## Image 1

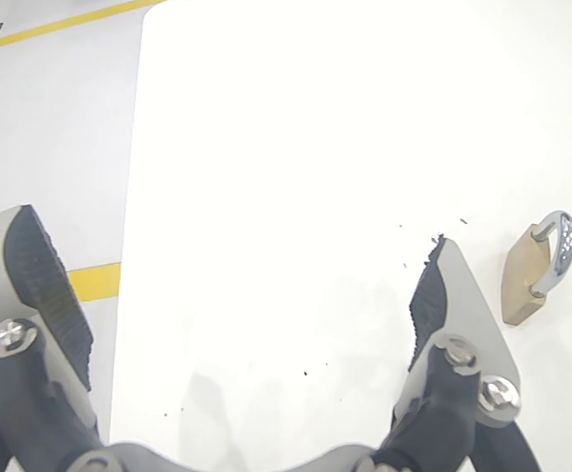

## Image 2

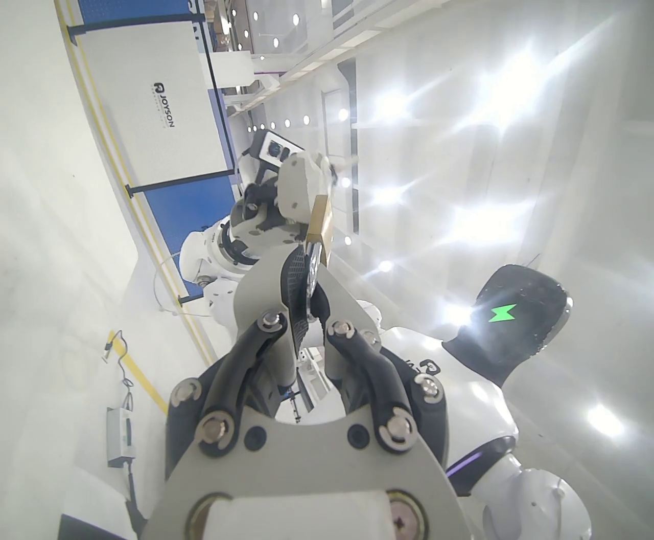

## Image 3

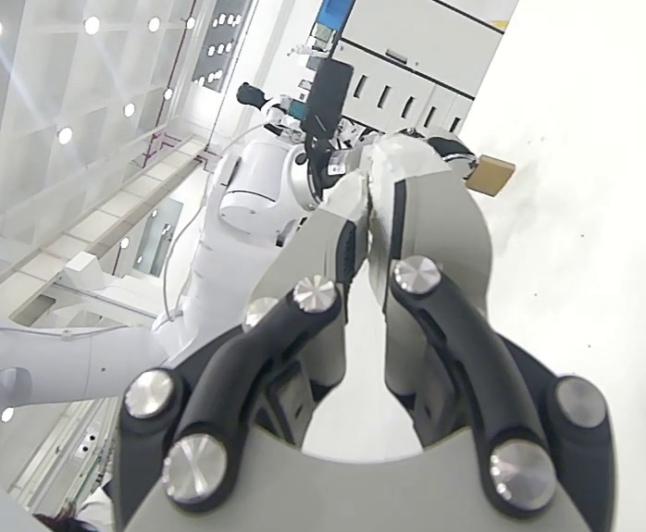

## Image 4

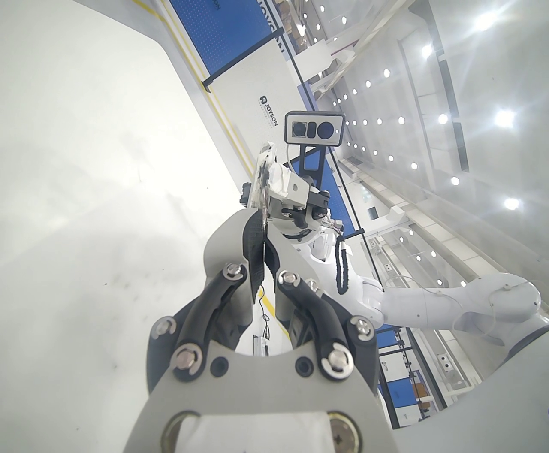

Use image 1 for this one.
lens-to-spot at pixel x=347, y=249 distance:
25.4 centimeters
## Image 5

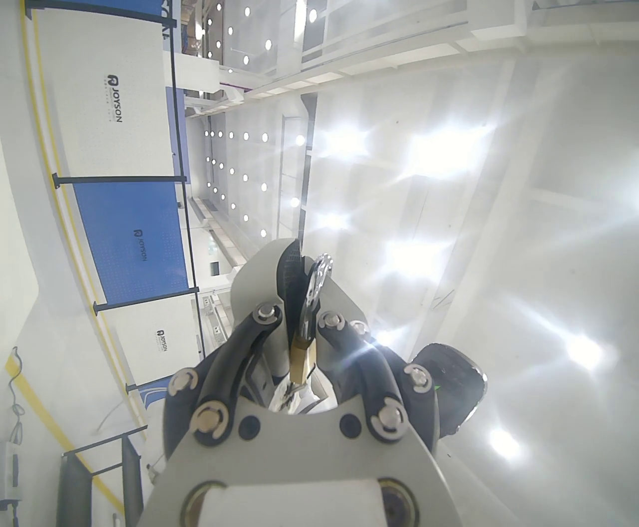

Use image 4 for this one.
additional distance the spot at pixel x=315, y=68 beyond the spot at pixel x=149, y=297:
629.3 centimeters
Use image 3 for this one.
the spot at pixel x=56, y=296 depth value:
546.7 centimeters
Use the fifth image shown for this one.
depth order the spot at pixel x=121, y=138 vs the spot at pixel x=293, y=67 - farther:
the spot at pixel x=293, y=67
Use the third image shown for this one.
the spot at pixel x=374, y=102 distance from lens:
234.6 centimeters
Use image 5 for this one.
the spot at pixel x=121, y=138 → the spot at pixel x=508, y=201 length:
445.2 centimeters
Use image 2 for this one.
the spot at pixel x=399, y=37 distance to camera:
464.5 centimeters
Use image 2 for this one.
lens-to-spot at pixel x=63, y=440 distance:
22.2 centimeters
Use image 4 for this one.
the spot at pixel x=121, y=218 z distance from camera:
24.0 centimeters
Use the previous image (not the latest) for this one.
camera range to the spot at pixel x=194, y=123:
52.2 centimeters
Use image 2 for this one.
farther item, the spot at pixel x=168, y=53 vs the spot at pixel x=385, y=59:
the spot at pixel x=385, y=59
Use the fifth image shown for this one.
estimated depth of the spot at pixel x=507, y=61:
269.4 centimeters
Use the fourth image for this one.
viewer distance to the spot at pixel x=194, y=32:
239.1 centimeters
